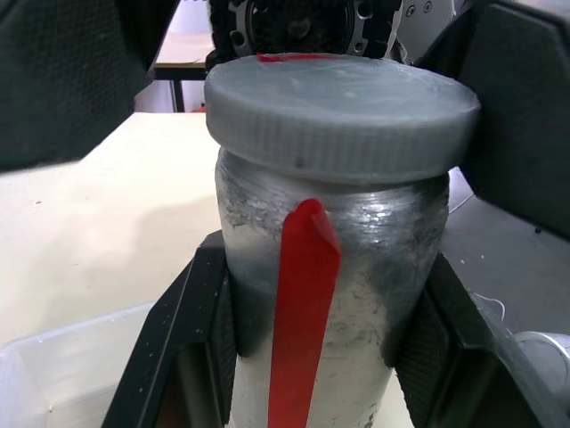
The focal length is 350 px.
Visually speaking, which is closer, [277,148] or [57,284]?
[277,148]

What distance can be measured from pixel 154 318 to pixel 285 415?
0.036 meters

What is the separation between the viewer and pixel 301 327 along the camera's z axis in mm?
63

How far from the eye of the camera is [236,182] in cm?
6.0

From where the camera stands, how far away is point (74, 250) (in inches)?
11.96

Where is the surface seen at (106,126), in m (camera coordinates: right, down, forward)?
(-0.033, -0.016, 0.065)

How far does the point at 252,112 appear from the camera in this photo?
0.053 m

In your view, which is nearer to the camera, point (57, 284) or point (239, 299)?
point (239, 299)

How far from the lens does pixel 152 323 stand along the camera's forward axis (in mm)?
61

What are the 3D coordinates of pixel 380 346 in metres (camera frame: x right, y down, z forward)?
(0.019, 0.026, 0.069)

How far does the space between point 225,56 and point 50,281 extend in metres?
0.247

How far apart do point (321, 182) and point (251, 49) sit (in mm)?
74

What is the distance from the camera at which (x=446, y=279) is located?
7.0 centimetres

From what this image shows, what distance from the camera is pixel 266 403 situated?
0.257 feet

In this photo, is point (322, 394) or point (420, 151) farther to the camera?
point (322, 394)

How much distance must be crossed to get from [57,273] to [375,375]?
0.936 ft

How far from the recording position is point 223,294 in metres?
0.068
